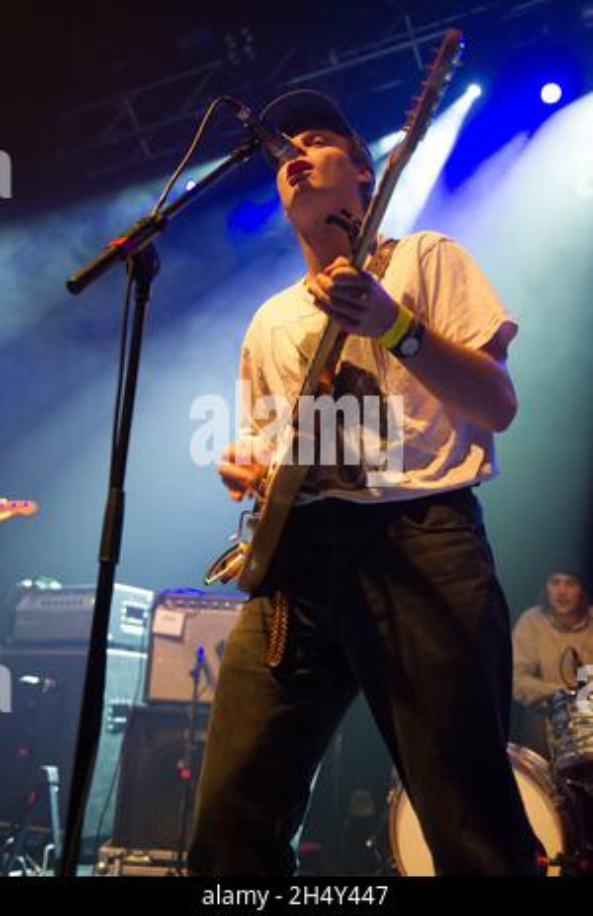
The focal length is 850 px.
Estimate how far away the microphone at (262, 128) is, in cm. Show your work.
Edge pixels: (226, 99), (291, 159)
True size parallel to the image plane ~ 27.8 cm
Size in the image = sqrt((291 - 226)**2 + (159 - 99)**2) = 88 px
Distance = focal length * true size / size in the image = 850 * 27.8 / 88 = 268.5 cm
